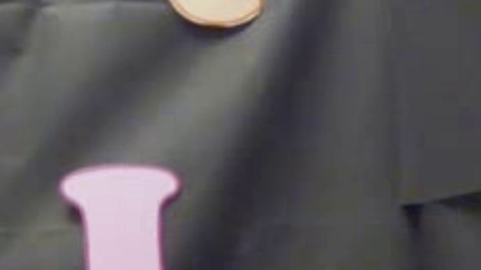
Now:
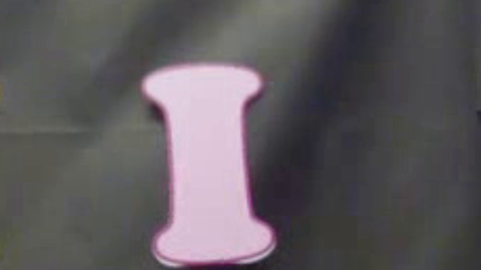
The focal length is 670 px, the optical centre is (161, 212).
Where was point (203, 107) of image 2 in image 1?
[120, 209]
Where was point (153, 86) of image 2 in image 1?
[71, 188]
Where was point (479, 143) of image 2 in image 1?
[402, 236]
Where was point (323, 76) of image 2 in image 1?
[242, 173]
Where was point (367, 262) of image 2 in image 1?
out of view
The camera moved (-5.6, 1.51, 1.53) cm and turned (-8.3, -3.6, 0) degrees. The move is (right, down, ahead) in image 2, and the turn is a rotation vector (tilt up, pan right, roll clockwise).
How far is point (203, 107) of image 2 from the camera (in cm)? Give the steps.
Same point in image 1: (120, 209)
Lens distortion: too large to triangulate
Estimated depth: about 87.5 cm
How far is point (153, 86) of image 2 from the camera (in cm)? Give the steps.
Same point in image 1: (71, 188)
Lens distortion: too large to triangulate
Estimated depth: about 86.7 cm
